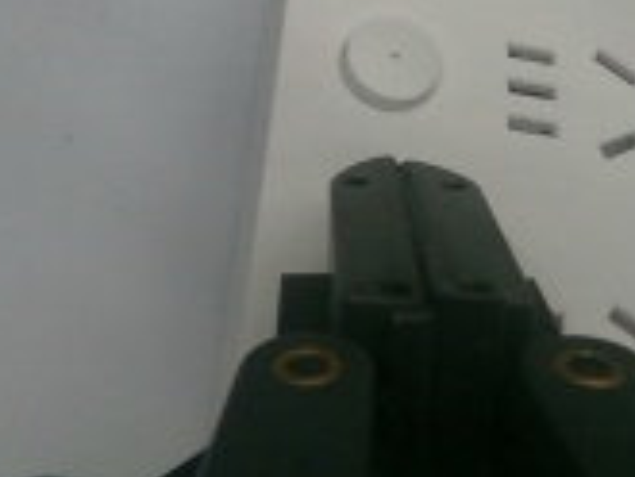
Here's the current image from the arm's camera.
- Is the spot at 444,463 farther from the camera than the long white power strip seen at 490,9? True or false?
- false
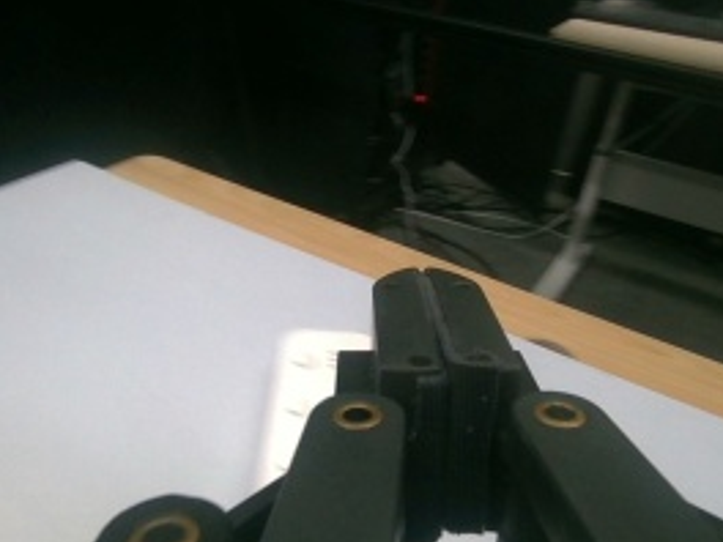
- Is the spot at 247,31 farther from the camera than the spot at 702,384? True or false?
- true
